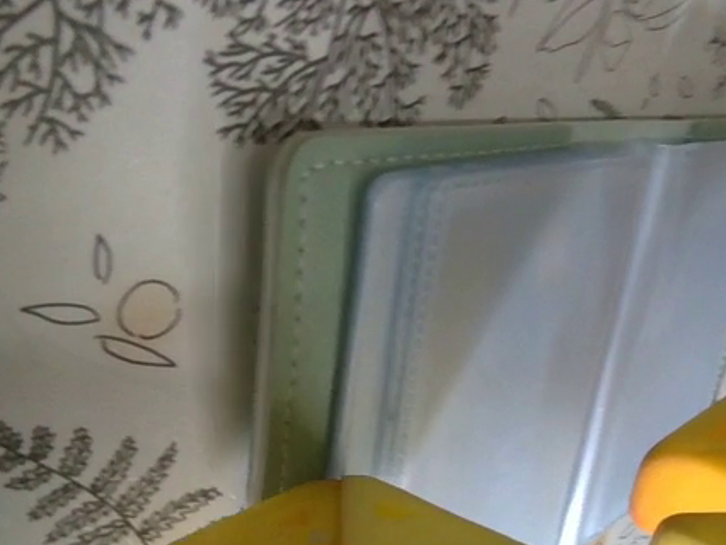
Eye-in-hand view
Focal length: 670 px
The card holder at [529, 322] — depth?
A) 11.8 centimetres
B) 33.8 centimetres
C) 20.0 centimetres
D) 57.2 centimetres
A
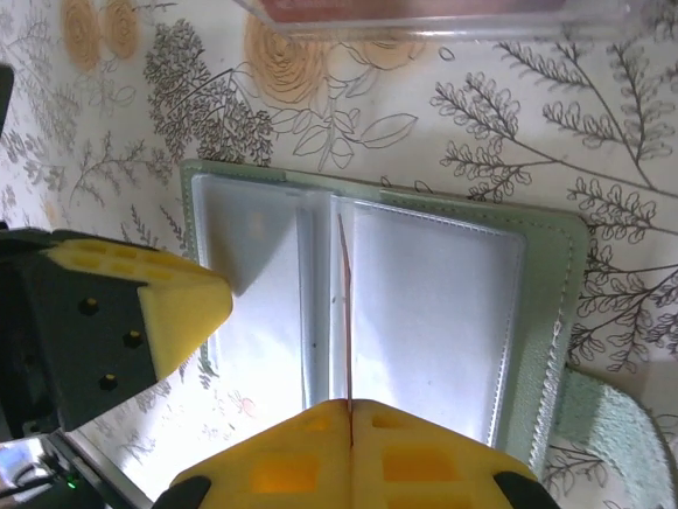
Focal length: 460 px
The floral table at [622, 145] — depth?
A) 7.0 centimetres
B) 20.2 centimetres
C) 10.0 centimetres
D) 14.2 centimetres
C
